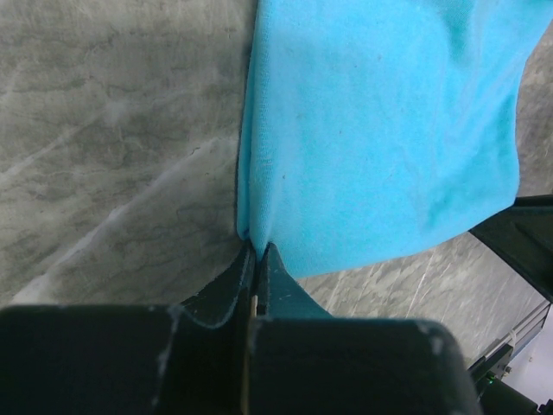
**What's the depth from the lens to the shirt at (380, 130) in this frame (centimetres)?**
17 cm

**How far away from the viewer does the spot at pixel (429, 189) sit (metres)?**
0.21 m

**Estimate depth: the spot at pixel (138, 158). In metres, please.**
0.11 m

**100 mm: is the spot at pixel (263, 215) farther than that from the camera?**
Yep

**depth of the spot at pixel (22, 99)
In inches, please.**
4 in

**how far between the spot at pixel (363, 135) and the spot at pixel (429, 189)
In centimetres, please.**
7 cm

